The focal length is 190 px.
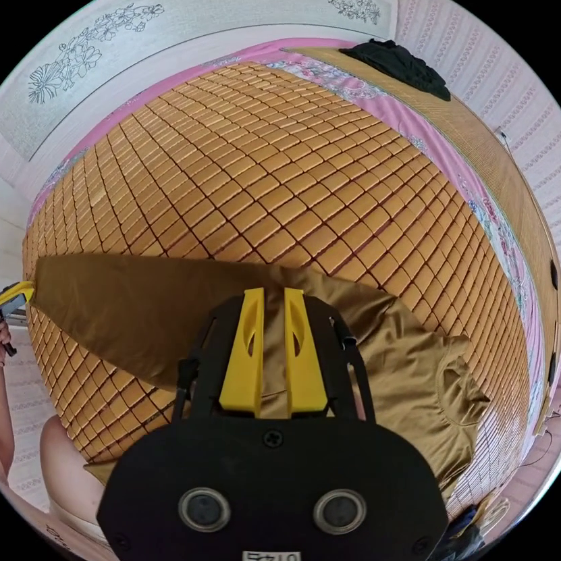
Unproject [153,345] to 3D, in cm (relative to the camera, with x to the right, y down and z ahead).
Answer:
(-14.9, 7.6, 18.4)

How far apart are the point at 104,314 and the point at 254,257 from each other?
226 mm

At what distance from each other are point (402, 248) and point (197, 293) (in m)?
0.244

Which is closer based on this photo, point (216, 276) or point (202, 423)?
point (202, 423)

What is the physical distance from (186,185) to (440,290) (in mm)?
351

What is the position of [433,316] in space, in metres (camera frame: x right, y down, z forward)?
(0.189, 0.042, 0.186)

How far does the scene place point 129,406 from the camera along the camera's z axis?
0.573ft

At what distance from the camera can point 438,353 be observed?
181mm

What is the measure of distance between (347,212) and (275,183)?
9.3cm

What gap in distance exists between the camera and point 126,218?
0.207 meters

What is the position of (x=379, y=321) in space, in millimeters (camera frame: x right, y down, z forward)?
(107, 43, 186)

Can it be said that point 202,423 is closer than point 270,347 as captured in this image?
Yes

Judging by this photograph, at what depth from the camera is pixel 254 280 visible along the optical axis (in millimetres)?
193

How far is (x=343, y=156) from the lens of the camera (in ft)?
0.778

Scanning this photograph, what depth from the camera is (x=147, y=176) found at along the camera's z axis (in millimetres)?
215

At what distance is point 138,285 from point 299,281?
19.3 centimetres

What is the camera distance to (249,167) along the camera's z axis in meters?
0.218

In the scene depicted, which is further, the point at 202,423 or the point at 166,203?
the point at 166,203

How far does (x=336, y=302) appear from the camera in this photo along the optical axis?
0.189 metres

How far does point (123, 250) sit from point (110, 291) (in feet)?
0.196

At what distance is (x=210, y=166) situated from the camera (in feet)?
0.707
